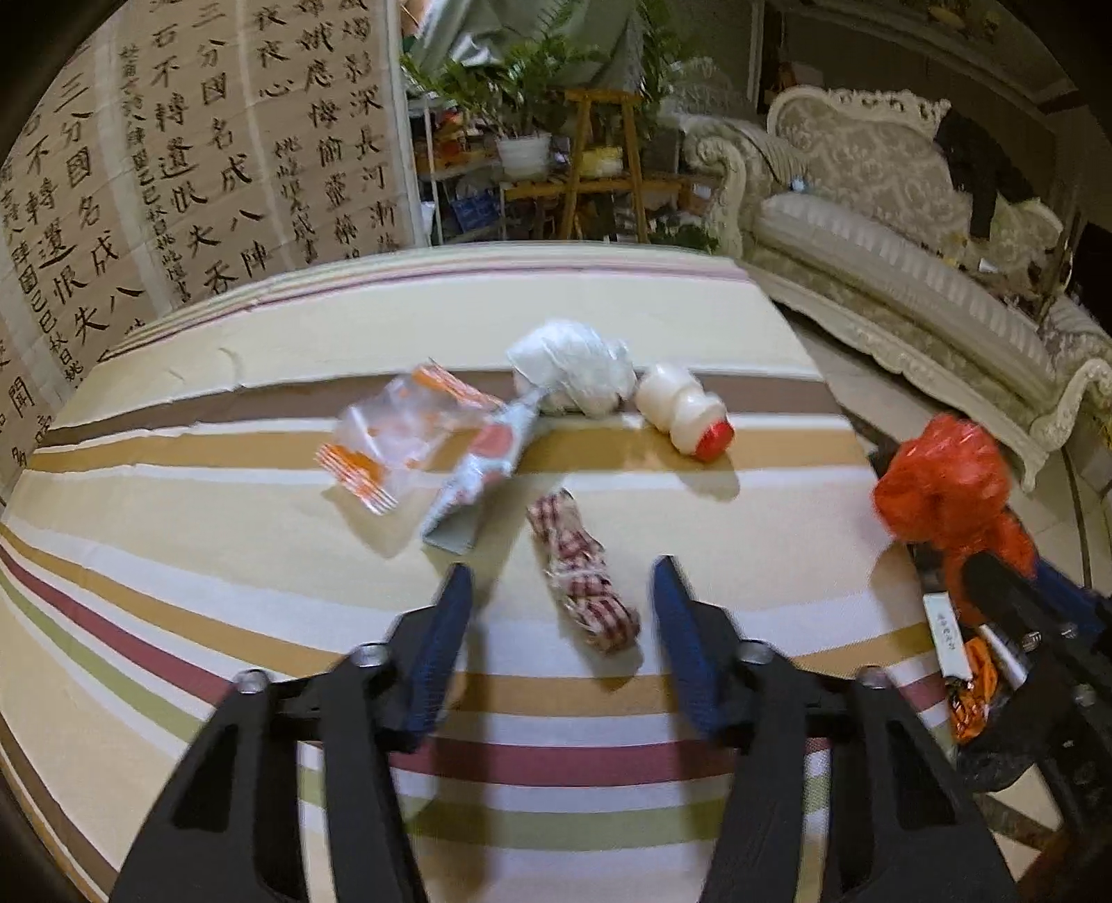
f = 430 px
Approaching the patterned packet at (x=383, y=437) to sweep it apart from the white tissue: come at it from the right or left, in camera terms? Right
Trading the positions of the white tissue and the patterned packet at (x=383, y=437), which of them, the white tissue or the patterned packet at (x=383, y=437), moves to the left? The white tissue
